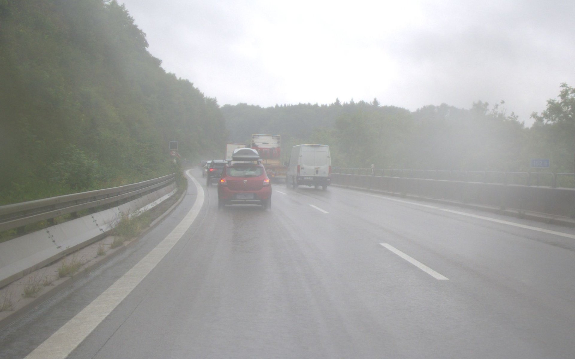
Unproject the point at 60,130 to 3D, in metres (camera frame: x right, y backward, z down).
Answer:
(-7.83, -35.75, -1.56)

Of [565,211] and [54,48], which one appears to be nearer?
[565,211]

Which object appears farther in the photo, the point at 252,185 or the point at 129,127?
the point at 129,127

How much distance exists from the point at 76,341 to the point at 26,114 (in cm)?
2749

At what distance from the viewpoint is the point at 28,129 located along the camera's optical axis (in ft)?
99.0

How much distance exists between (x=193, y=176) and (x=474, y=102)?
25302 millimetres

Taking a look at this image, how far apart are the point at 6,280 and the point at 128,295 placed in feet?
4.50

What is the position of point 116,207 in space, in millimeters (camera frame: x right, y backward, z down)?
(-3598, -21767, 664)

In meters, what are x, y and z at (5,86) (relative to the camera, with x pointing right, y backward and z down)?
(-9.78, -35.79, -3.09)

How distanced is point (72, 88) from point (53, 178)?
16123mm

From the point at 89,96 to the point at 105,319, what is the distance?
4375cm

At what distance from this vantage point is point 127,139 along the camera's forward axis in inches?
1943

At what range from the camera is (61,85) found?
4322 centimetres

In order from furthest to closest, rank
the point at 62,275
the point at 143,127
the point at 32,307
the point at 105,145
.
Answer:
the point at 143,127 > the point at 105,145 > the point at 62,275 > the point at 32,307

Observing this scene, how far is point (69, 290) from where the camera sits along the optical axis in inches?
461

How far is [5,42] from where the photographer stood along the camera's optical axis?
37770 mm

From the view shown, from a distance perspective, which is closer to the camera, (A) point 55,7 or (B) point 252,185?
(B) point 252,185

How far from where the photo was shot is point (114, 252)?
631 inches

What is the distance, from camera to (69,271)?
41.4 feet

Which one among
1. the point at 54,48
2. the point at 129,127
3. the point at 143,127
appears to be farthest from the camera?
the point at 143,127

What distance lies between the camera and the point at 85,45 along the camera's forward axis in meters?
68.6

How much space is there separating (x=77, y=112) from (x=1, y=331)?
113 feet

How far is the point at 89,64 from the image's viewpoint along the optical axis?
2254 inches
